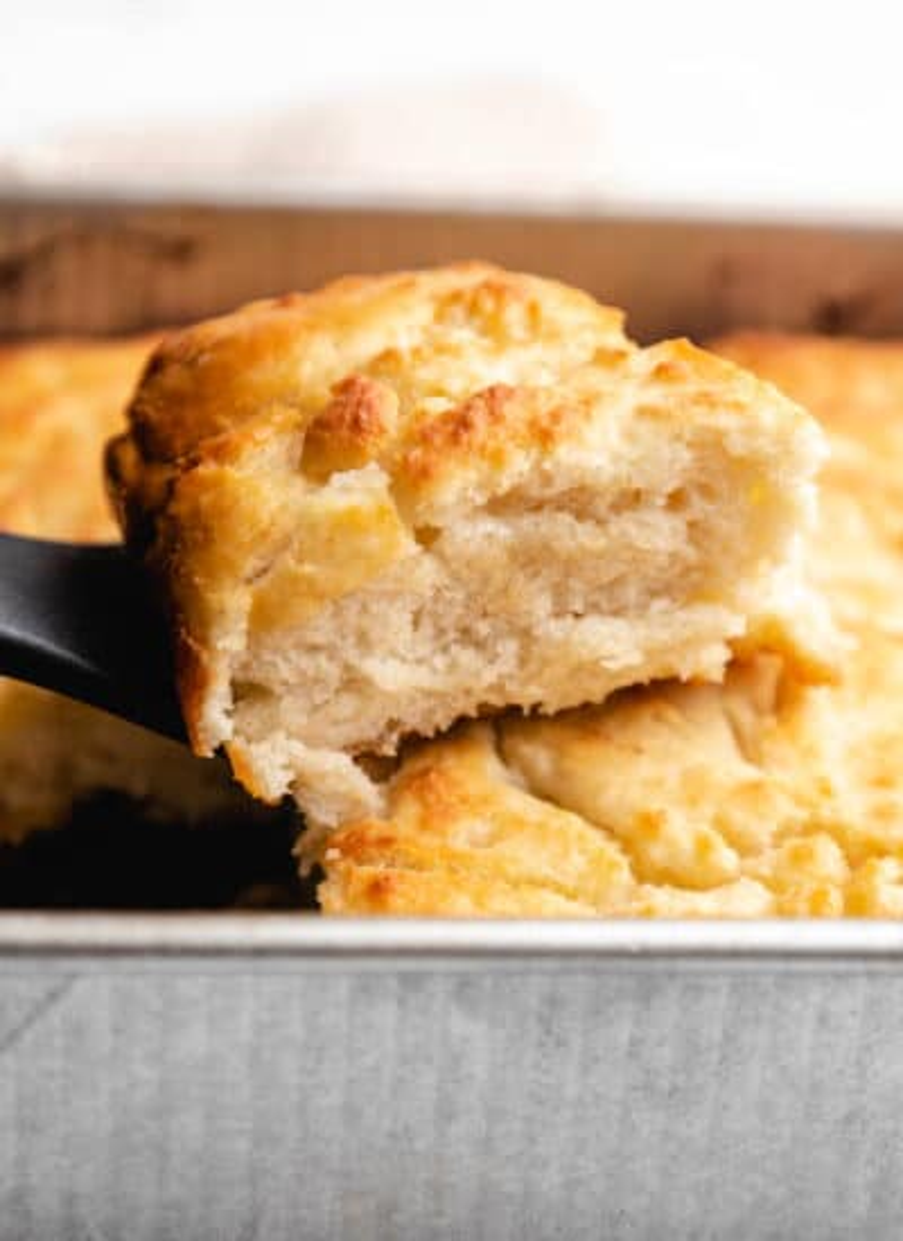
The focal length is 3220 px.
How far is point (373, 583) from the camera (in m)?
0.35
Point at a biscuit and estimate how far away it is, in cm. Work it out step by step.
Position in the image: (448, 515)
Edge pixels: (136, 549), (807, 481)
Apparent size = √((807 - 136)² + (549 - 481)²) = 674 px
True size ≈ 7.5 cm
Depth = focal length × true size / apparent size = 3220 × 7.5 / 674 = 35.8 cm
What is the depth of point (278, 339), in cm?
37.6
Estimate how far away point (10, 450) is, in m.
0.45
